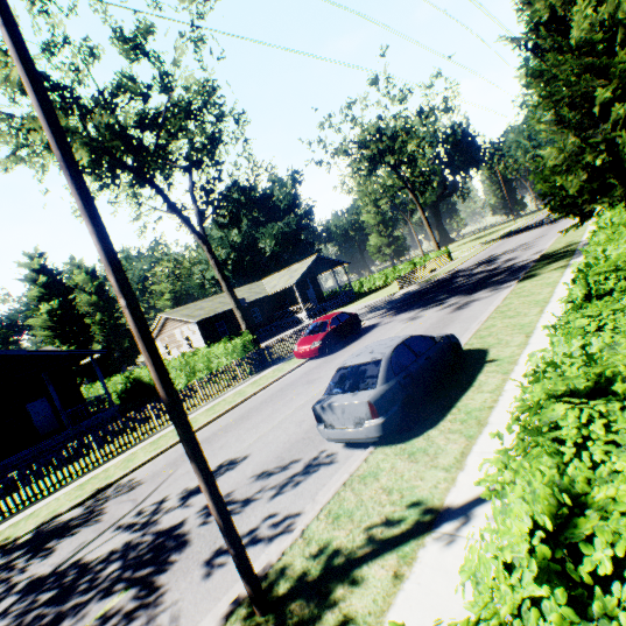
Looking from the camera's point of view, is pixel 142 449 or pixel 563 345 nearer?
pixel 563 345

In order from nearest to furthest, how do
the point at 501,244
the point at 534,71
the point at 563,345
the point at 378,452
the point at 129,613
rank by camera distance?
the point at 563,345 → the point at 129,613 → the point at 378,452 → the point at 534,71 → the point at 501,244

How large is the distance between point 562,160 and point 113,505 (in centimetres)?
2408

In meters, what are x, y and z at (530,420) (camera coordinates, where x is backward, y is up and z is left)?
(-2.78, -0.81, -1.63)

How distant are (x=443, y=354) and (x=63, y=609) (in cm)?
892

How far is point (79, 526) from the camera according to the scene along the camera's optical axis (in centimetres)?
941

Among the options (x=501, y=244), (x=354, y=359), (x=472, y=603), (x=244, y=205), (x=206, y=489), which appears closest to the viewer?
(x=472, y=603)

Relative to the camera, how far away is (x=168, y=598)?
5.48 metres

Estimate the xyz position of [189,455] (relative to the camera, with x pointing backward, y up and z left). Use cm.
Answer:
(-423, -163, 141)

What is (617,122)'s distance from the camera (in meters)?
17.6

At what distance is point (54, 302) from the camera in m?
55.6

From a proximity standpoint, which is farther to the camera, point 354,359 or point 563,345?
point 354,359

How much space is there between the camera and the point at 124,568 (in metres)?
6.73

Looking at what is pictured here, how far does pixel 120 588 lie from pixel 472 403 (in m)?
7.16

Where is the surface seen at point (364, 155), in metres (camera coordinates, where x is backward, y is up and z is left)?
(-46.88, 19.60, -6.37)

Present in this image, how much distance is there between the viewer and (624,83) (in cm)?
1653

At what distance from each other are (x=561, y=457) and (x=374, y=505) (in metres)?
3.75

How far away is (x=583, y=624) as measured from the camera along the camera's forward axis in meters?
1.41

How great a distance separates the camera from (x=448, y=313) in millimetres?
17469

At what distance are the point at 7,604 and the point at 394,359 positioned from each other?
8.90 metres

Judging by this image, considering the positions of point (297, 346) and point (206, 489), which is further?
point (297, 346)

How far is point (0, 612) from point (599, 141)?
2560cm

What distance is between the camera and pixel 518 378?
790 centimetres
